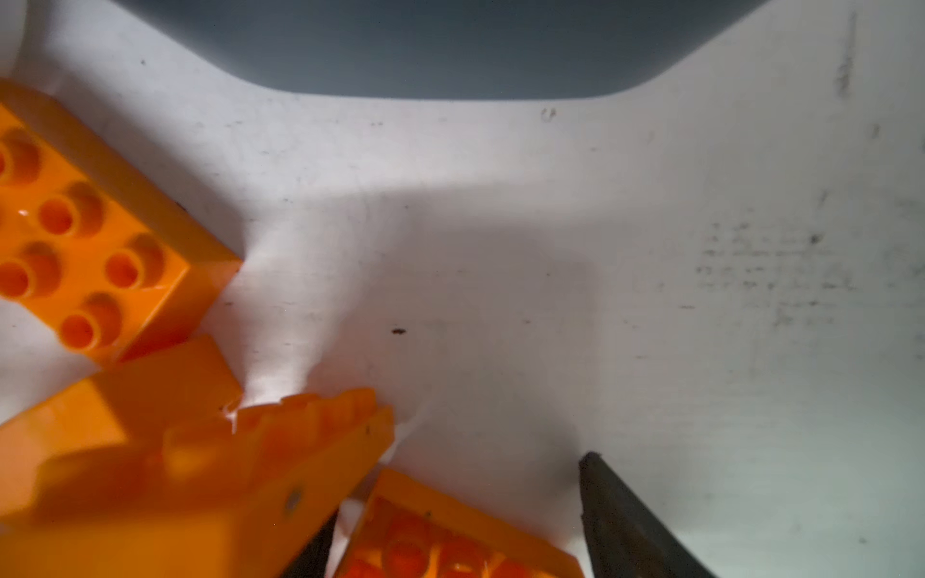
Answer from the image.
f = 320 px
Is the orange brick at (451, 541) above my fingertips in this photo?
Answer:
no
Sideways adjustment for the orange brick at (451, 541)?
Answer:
left 0.3 cm
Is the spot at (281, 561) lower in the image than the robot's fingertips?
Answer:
yes
